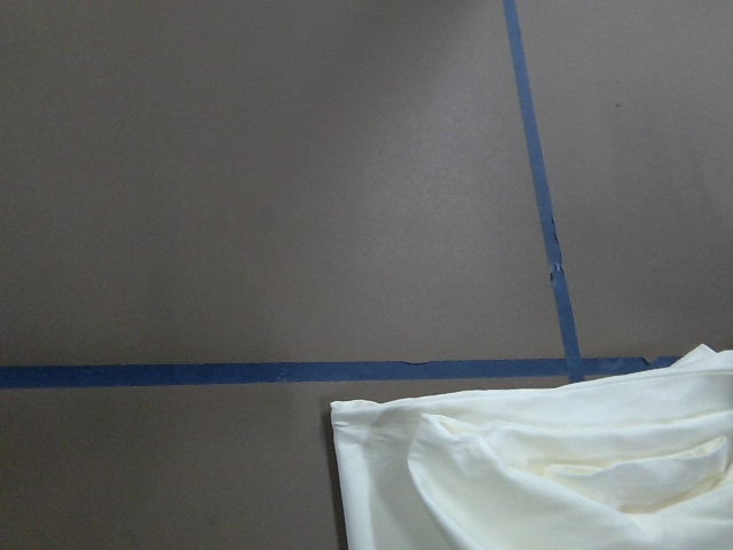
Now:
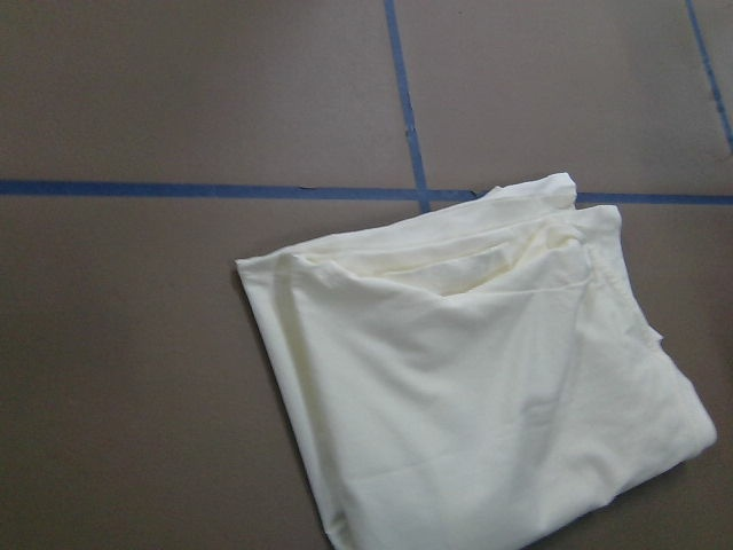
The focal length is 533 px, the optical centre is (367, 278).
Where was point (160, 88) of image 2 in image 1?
[227, 225]
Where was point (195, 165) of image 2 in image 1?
[265, 333]
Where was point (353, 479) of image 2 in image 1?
out of view
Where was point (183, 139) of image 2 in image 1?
[252, 295]
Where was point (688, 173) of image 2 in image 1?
out of view
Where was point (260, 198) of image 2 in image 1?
[350, 380]
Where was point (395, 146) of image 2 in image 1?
[536, 295]
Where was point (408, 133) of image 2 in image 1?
[553, 276]
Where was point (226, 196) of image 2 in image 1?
[303, 377]
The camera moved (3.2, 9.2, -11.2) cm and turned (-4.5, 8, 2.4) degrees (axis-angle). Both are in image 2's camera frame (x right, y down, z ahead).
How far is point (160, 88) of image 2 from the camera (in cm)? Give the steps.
In image 1: (227, 225)
Lens distortion: small
Corrected for the turn = (227, 225) rotated by (4.5, -8, -2.4) degrees = (139, 186)
Parallax in y = 186 - 88 = 98 px
Pixels from centre = 186 - 278 = -92 px
Depth = (focal length × move down - pixels from centre × move ahead) / parallax = (533 × 9.2 - (-92) × (-11.2)) / 98 = (4903.6 - 1030.4) / 98 = 3873.2 / 98 = 39.5 cm
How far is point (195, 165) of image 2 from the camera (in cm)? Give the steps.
In image 1: (265, 333)
Lens distortion: small
Corrected for the turn = (265, 333) rotated by (4.5, -8, -2.4) degrees = (188, 298)
Parallax in y = 298 - 165 = 133 px
Pixels from centre = 298 - 278 = 20 px
Depth = (focal length × move down - pixels from centre × move ahead) / parallax = (533 × 9.2 - 20 × (-11.2)) / 133 = (4903.6 - (-224)) / 133 = 5127.6 / 133 = 38.6 cm
